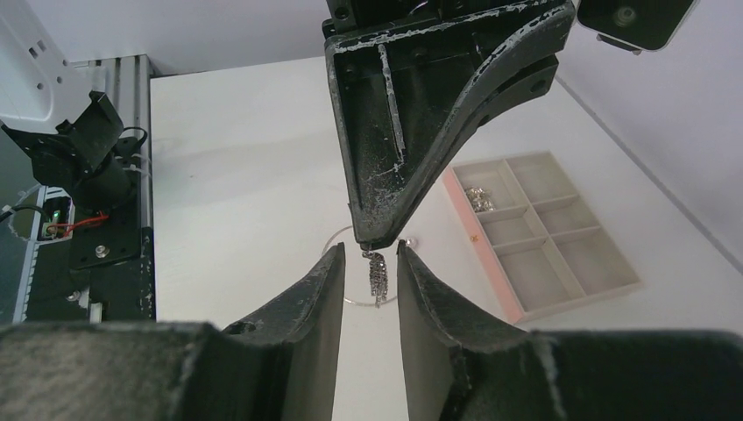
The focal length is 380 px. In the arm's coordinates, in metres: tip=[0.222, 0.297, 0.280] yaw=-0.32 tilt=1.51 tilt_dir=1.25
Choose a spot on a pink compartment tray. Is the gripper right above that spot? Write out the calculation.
Pink compartment tray: at (589, 256)
Spot straight below the gripper: (370, 253)
Offset right in the image ~ 0.296 m
Offset up in the image ~ 0.157 m
Image right, in the arm's axes = (cos(yaw), sin(yaw)) = (cos(-0.32), sin(-0.32)) = (0.949, -0.315)
Image up, in the arm's axes = (-sin(yaw), cos(yaw)) = (0.315, 0.949)
Move = offset right * image right + offset up * image up = 0.296 * (0.949, -0.315) + 0.157 * (0.315, 0.949) = (0.330, 0.056) m
Target = tip + move = (0.222, 0.297) + (0.330, 0.056) = (0.552, 0.353) m
Distance to move = sqrt(0.330**2 + 0.056**2) = 0.335 m
Lined up (within 0.02 m)? 0.335 >= 0.02, so no
